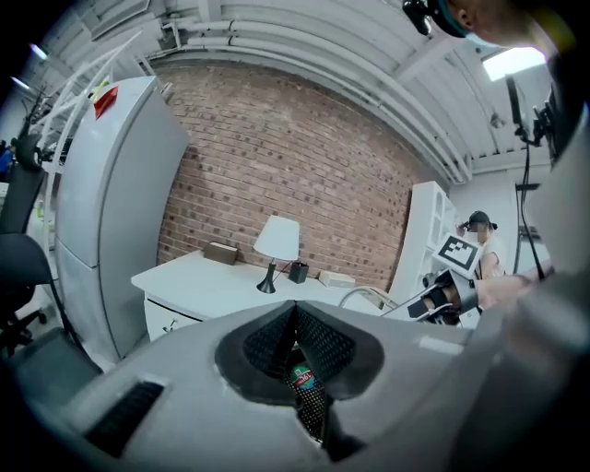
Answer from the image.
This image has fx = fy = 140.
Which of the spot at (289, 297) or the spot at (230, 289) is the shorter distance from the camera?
spot at (230, 289)

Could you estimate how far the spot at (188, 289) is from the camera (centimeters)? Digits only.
42.6

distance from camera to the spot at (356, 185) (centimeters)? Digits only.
111.7

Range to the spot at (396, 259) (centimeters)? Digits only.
130.3

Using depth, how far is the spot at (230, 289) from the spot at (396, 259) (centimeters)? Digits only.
157.1

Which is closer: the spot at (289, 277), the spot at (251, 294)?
spot at (251, 294)

